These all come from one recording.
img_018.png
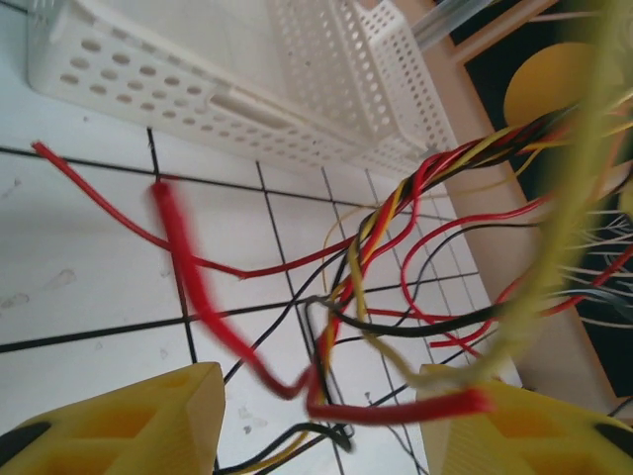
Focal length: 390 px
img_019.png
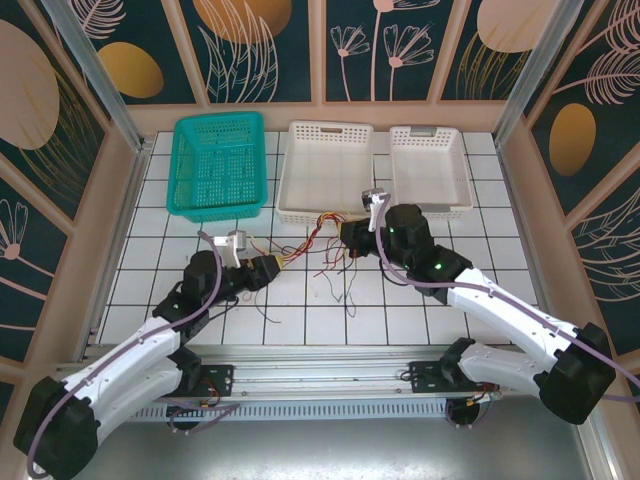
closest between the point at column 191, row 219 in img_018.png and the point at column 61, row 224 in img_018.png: the point at column 61, row 224 in img_018.png
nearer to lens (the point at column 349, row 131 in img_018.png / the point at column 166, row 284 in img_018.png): the point at column 166, row 284 in img_018.png
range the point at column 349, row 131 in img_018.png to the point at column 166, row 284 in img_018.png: 0.183 metres
